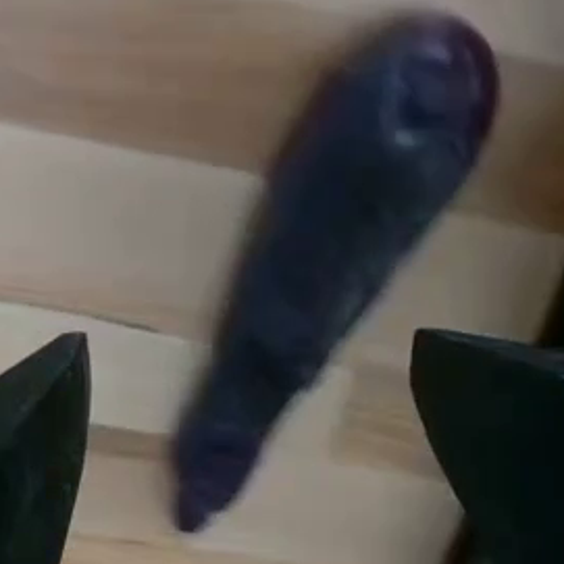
- Do you know how wide the purple eggplant is? Report lengths in mm. No need to be exact. Tell me briefly.
- A grasp on the purple eggplant requires a jaw opening of about 37 millimetres.
- Next: overall length of the purple eggplant. Report lengths in mm. No need to be exact. Tell me briefly.
- The actual length of the purple eggplant is close to 142 millimetres.
- Can you tell how far the purple eggplant is from the camera? Report lengths in mm. No need to be exact. Tell me briefly.
- The depth of the purple eggplant is 168 millimetres.
